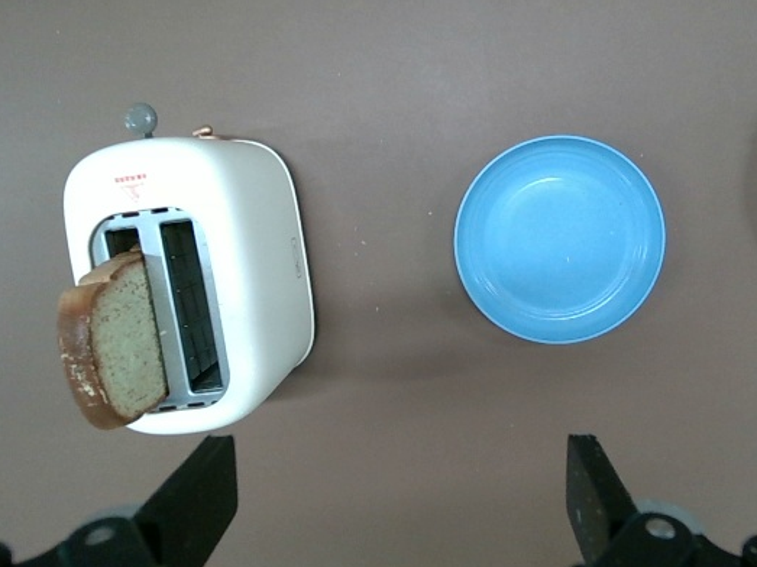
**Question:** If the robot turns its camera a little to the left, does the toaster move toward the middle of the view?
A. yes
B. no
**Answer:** A

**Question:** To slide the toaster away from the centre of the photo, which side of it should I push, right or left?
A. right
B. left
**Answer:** A

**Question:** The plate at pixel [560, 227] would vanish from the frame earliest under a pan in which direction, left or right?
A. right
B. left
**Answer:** B

